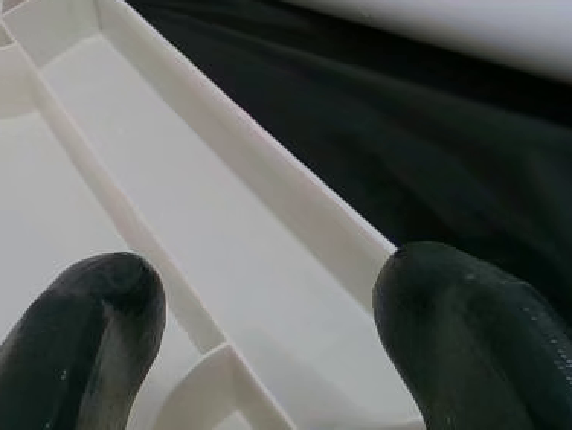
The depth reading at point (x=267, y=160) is 19.7 centimetres.
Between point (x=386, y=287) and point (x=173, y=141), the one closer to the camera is point (x=386, y=287).
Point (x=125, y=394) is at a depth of 8.5 centimetres.
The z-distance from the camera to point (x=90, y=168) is 21.2 centimetres.
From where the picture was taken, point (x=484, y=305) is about 7.6 centimetres away.
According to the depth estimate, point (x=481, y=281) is 8.0 centimetres from the camera.
